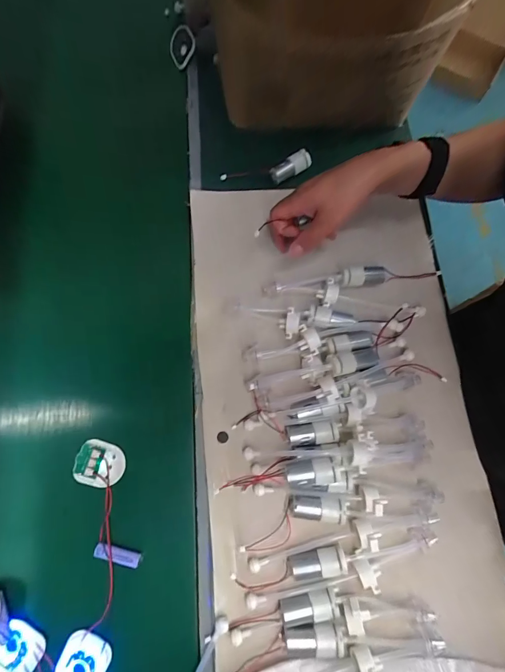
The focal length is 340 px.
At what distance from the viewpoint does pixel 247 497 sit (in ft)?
1.269

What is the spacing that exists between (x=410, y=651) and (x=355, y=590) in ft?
0.230

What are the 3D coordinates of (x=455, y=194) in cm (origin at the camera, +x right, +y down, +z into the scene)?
(26.9, -18.8, 45.1)

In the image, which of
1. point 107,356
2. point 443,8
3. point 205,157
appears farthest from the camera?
point 107,356

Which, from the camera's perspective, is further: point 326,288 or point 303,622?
point 326,288

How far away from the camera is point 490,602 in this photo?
37.4 cm

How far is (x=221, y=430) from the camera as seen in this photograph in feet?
1.366

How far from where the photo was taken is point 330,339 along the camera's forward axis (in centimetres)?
42.7

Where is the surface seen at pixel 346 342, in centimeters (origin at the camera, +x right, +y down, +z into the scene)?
(11.9, 0.8, 42.9)

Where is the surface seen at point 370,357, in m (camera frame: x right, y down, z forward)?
(0.144, 0.026, 0.415)

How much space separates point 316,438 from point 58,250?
2.105 feet

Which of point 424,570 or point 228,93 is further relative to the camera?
point 228,93

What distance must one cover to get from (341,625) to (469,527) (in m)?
0.181

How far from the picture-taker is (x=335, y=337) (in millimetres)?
429

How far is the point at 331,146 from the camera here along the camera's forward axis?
545 millimetres

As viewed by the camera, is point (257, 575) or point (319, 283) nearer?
point (257, 575)

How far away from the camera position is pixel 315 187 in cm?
39.8

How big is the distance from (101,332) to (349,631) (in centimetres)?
70.2

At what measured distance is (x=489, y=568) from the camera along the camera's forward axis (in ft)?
1.248

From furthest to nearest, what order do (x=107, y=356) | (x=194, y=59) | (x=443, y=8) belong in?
(x=107, y=356), (x=194, y=59), (x=443, y=8)

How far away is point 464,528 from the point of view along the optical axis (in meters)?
0.388

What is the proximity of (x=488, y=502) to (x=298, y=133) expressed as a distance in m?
0.552

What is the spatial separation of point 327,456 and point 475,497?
196 millimetres
